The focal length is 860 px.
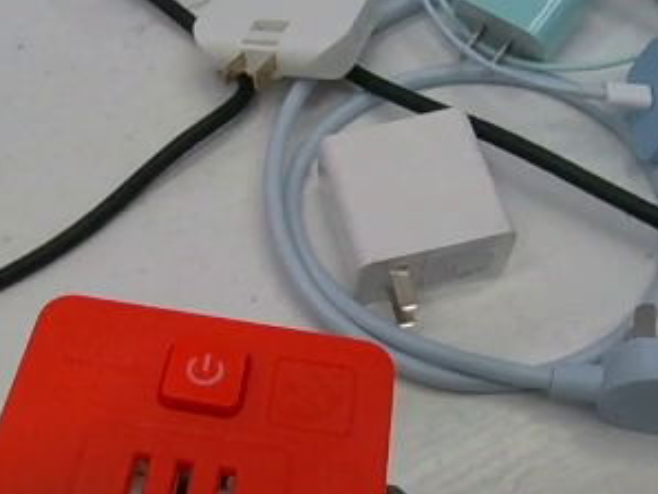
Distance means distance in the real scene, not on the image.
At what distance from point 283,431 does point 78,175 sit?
0.800 ft

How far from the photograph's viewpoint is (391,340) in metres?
0.293

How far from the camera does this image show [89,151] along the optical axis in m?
0.345

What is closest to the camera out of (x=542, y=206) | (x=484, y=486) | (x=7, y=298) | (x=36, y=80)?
(x=484, y=486)

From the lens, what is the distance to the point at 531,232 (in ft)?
1.070

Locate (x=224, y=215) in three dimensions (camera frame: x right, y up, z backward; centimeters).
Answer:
(-4.0, 1.2, -32.9)

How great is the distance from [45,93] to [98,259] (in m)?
0.087

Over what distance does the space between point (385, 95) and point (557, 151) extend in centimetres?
6.8

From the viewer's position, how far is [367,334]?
0.296m

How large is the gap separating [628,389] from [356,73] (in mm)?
157

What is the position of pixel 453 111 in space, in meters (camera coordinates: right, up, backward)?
(0.043, 0.047, -0.319)

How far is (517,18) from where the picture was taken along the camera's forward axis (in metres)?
0.341

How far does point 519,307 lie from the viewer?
0.310 meters

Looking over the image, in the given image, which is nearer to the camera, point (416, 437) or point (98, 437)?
point (98, 437)

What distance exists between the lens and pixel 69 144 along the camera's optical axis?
1.139 ft

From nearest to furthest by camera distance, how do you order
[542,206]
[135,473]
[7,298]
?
[135,473], [7,298], [542,206]

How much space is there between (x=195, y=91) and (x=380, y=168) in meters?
0.098

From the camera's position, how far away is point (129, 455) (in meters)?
0.116

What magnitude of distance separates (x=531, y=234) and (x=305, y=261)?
0.083 meters

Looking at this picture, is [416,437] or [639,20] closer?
[416,437]

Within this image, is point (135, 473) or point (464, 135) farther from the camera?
point (464, 135)

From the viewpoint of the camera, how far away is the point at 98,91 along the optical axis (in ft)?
1.185

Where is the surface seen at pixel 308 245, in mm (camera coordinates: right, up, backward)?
(-8, 0, -315)
